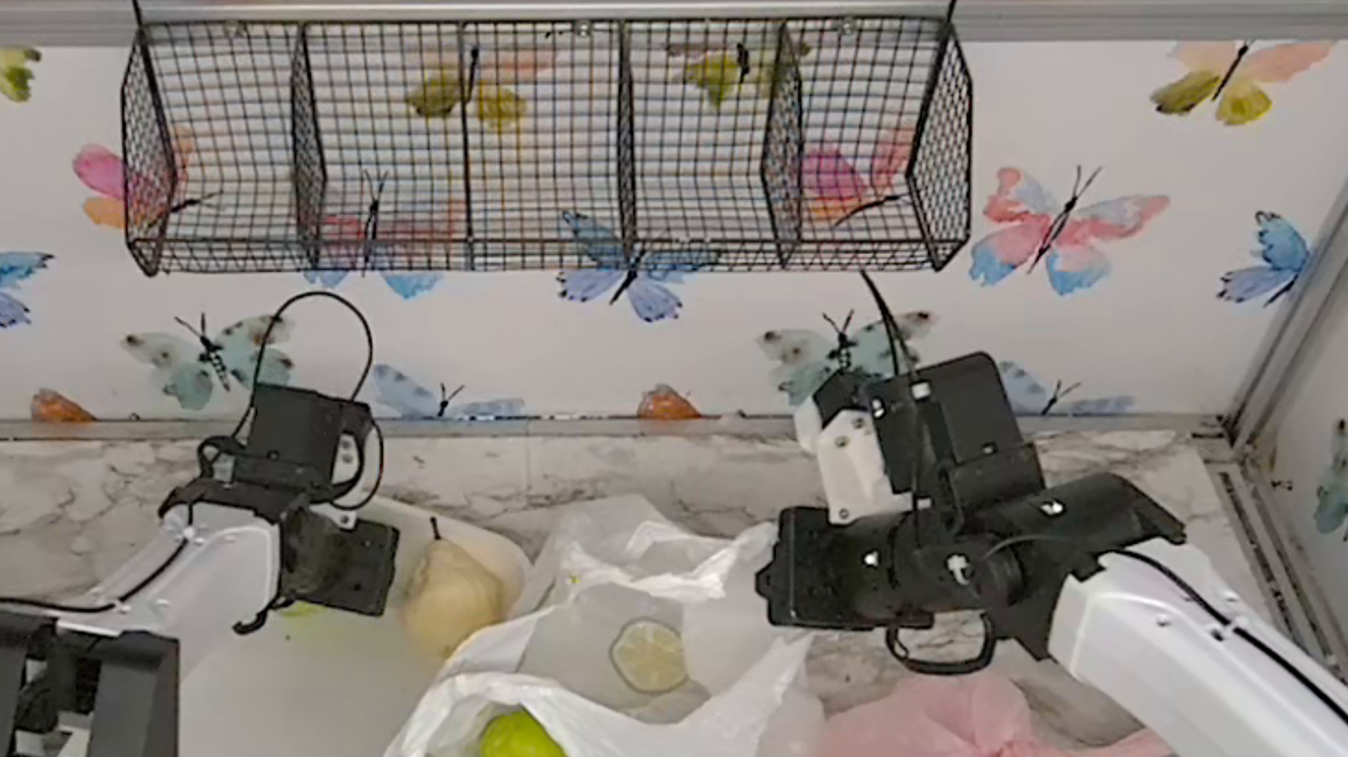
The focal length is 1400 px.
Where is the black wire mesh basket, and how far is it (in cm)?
(245, 130), 100.2 cm
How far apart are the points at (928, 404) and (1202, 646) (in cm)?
17.8
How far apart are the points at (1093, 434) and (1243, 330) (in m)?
0.14
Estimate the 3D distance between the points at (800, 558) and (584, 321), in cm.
47.3
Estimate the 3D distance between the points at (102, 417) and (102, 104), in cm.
42.7
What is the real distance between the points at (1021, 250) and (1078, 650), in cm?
63.6
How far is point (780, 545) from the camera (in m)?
0.78
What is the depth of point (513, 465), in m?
1.22
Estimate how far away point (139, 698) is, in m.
0.61
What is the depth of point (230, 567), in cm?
74.1
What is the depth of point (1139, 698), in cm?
58.0
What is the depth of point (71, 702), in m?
0.64
